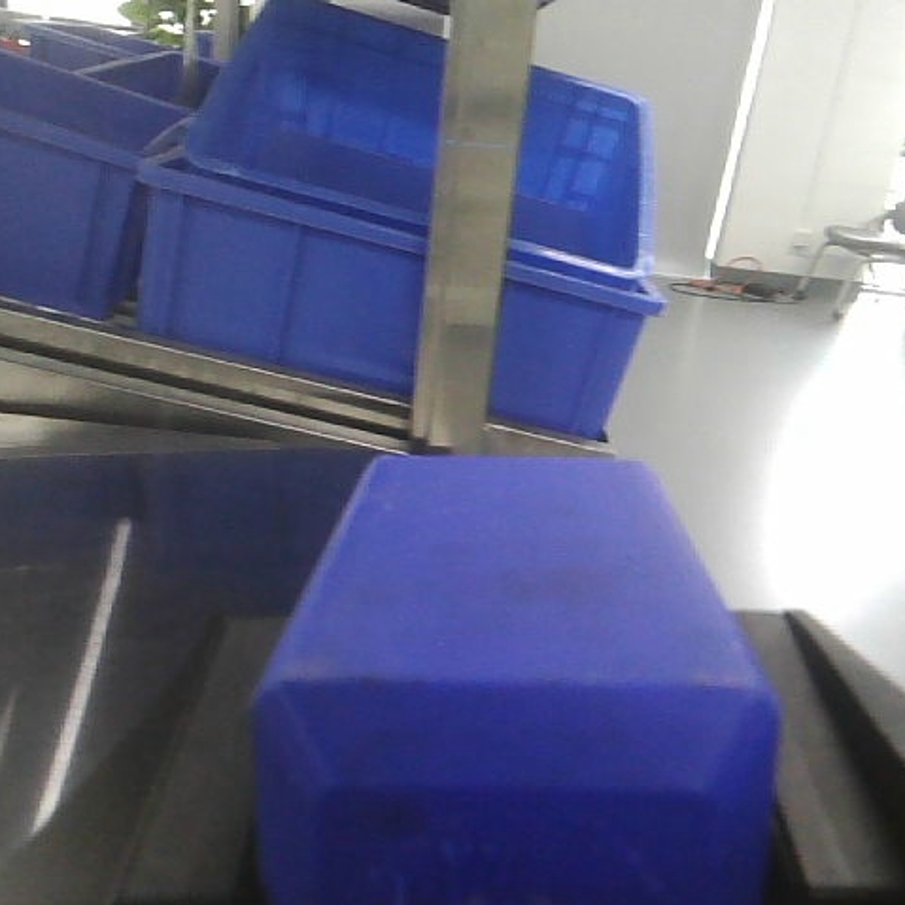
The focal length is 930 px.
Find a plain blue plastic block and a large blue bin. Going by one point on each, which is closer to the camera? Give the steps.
Plain blue plastic block: at (516, 707), depth ≈ 7.1 cm
Large blue bin: at (265, 274), depth ≈ 83.4 cm
Depths: 7.1 < 83.4
Closer: plain blue plastic block
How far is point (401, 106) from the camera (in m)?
1.083
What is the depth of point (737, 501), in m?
2.521
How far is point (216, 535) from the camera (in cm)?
64.2
